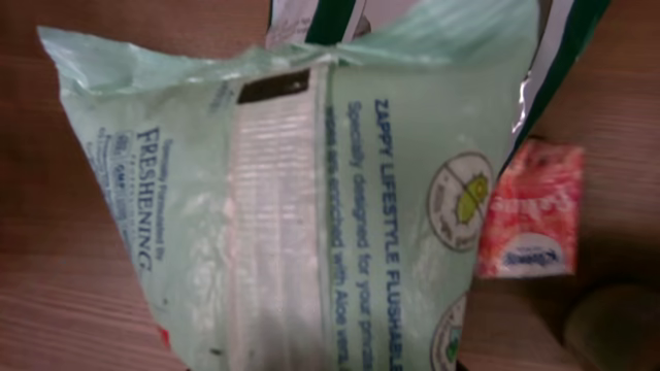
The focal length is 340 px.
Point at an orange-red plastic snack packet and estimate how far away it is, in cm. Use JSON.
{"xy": [528, 246], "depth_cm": 17.9}
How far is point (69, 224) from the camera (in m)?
0.23
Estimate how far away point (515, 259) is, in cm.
18.1
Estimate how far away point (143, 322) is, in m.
0.24
